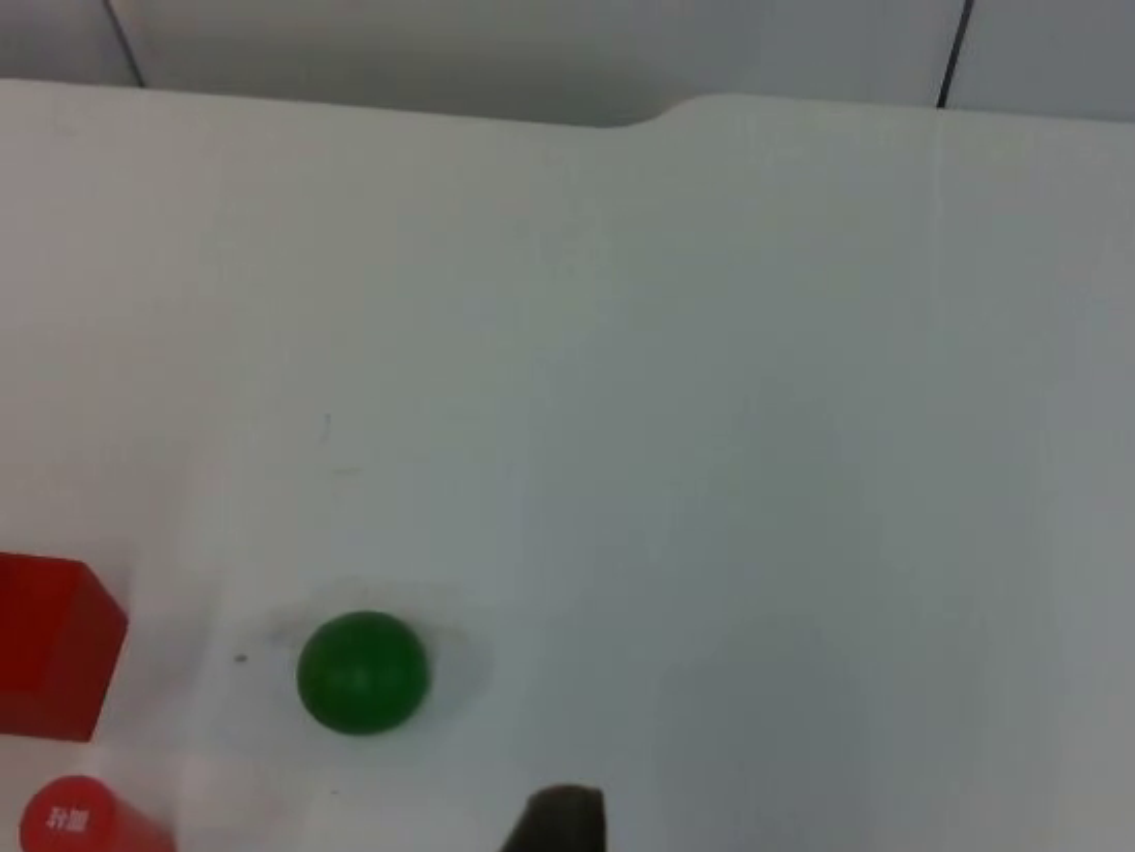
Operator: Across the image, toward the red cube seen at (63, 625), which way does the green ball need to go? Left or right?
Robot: left
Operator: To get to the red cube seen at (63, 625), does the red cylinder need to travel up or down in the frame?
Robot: up
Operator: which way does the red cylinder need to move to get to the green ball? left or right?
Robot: right
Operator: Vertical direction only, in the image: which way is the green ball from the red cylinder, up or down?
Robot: up
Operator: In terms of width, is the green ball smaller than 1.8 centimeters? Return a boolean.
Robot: False
